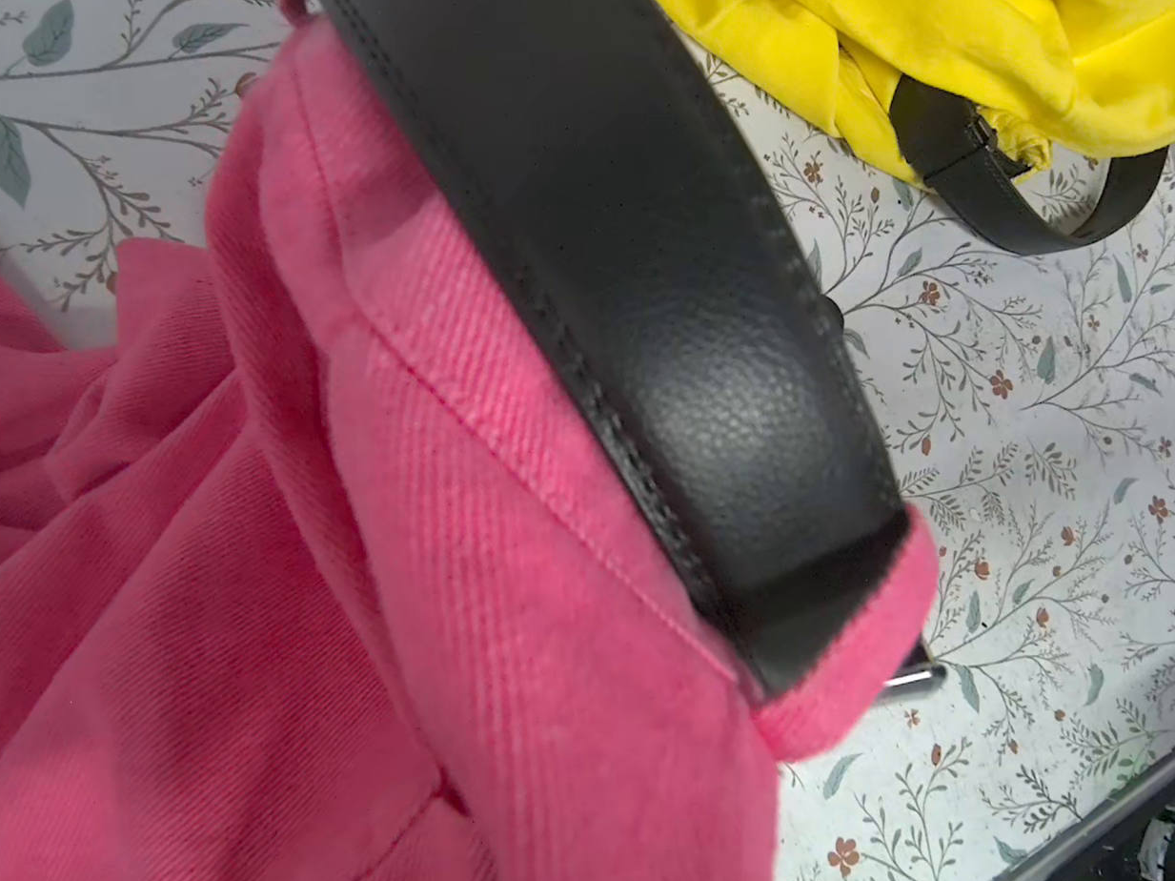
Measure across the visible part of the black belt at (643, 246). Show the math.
Actual size: about 3.2 cm
Endpoints: (524, 321), (760, 174)
Size in the image = sqrt((760 - 524)^2 + (321 - 174)^2) = 278 px
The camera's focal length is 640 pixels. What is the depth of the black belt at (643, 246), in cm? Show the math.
Depth = focal length * actual size / size in the image = 640 * 3.2 / 278 = 7.4 cm
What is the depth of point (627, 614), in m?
0.071
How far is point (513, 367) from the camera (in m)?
0.073
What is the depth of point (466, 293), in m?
0.076
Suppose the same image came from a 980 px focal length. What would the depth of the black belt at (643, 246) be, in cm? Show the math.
Depth = focal length * actual size / size in the image = 980 * 3.2 / 278 = 11.3 cm
